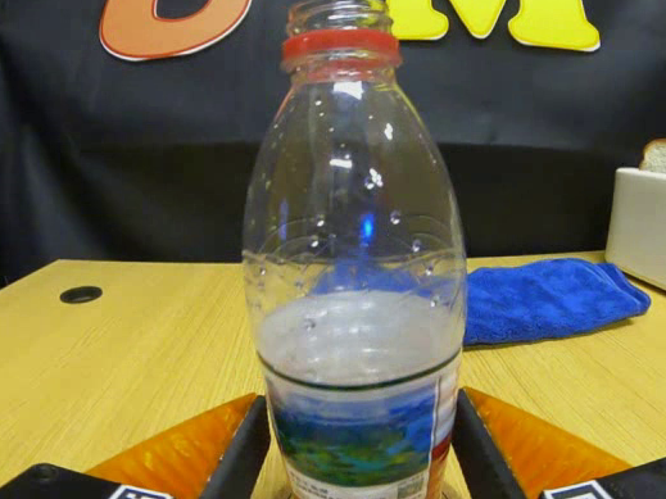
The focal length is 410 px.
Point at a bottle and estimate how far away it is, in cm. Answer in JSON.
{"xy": [353, 248], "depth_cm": 8.3}
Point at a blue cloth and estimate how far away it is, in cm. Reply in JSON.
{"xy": [548, 299], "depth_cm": 34.5}
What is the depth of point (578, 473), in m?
0.076
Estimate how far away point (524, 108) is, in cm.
48.3
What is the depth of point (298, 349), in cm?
8.7
